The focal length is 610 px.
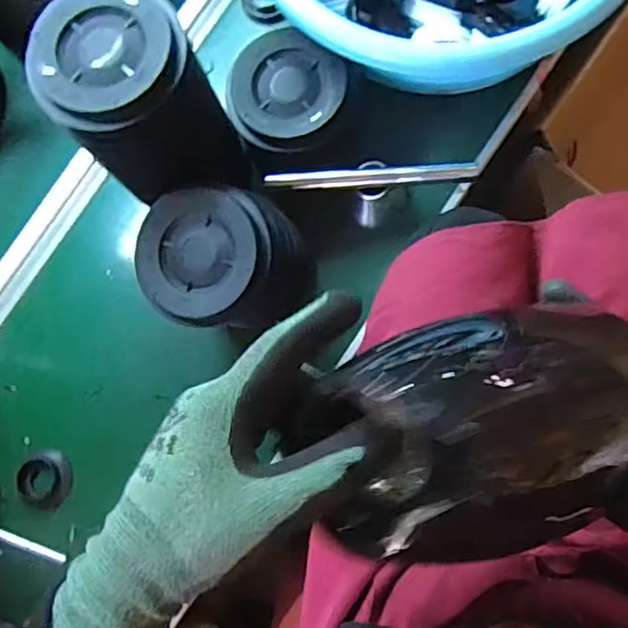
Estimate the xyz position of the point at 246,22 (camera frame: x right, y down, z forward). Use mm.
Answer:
(-67, -297, 654)

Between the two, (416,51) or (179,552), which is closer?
(179,552)

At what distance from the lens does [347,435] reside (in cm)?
26.2

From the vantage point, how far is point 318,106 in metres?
0.566

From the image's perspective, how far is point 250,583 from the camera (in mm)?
1228

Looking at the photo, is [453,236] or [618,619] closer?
[618,619]

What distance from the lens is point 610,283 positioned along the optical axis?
1.605 feet

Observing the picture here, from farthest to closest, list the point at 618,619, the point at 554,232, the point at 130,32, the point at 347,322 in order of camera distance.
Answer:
the point at 554,232 → the point at 130,32 → the point at 618,619 → the point at 347,322

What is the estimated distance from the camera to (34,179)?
688 mm

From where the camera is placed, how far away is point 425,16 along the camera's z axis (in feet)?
1.932

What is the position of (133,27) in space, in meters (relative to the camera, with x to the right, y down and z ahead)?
(-0.131, -0.208, 0.472)

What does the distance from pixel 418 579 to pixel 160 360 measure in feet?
1.139

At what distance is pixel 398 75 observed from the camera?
0.577m

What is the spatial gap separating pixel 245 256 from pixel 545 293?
0.807 ft

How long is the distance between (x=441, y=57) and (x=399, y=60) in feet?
0.136

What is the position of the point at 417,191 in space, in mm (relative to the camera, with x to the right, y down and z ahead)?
(107, -125, 629)

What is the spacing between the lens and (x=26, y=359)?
2.111 feet

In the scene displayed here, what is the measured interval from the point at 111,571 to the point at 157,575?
0.021 metres

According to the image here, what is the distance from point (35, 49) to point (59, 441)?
0.367 m

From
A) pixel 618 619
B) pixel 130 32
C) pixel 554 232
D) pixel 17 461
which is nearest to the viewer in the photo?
pixel 618 619

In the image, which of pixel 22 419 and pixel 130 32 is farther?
pixel 22 419

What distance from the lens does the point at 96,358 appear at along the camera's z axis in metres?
0.650

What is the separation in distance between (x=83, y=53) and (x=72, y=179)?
8.61 inches
